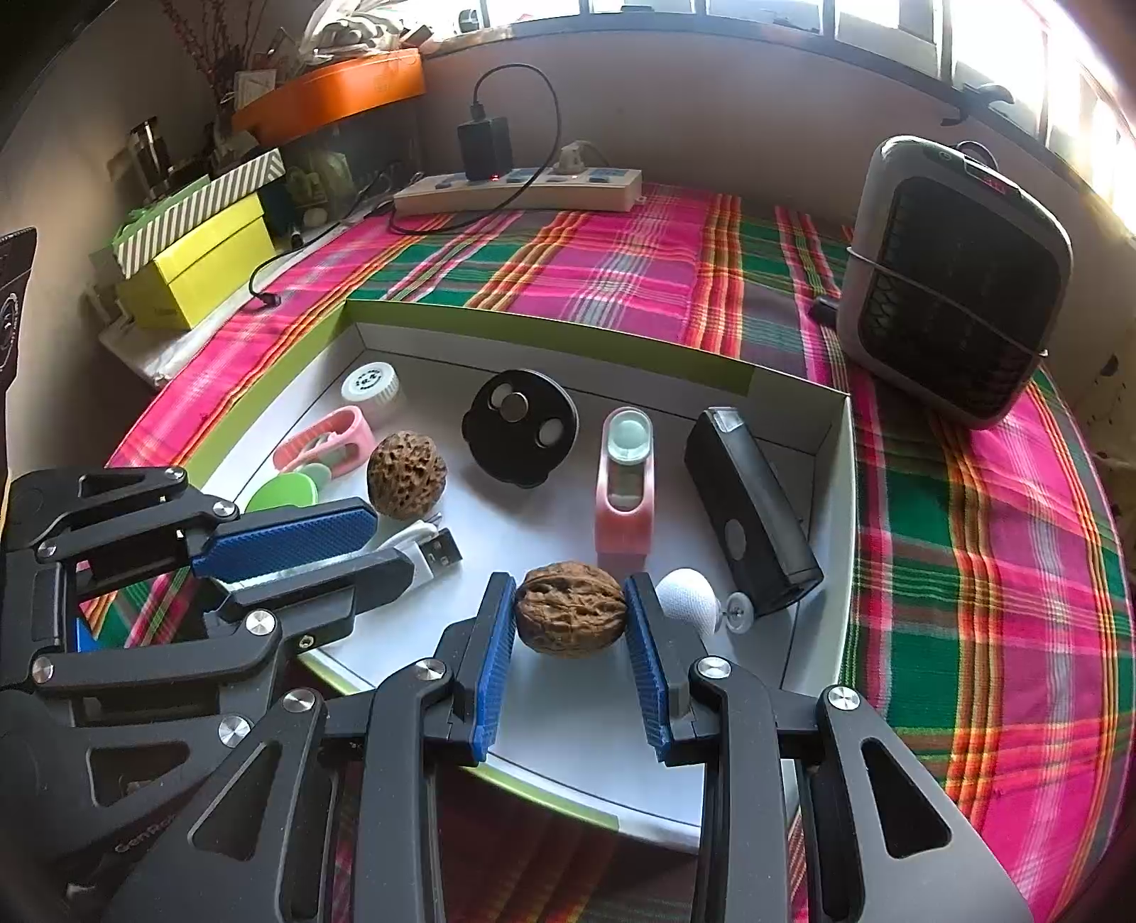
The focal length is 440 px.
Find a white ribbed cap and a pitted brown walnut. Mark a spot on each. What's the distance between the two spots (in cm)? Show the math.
White ribbed cap: at (370, 384), depth ≈ 17.7 cm
Pitted brown walnut: at (407, 474), depth ≈ 13.9 cm
Offset in the image plane ≈ 5.2 cm
Depth offset = 17.7 - 13.9 = 3.8 cm
Total distance = sqrt(offset in the image plane^2 + depth offset^2) = sqrt(5.2^2 + 3.8^2) = 6.4 cm
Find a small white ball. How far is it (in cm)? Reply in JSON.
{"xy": [686, 601], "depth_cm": 10.9}
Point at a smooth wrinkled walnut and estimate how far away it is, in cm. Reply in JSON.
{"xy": [570, 608], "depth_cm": 10.6}
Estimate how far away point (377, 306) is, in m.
0.196
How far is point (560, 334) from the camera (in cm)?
16.9
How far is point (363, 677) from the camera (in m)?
0.121
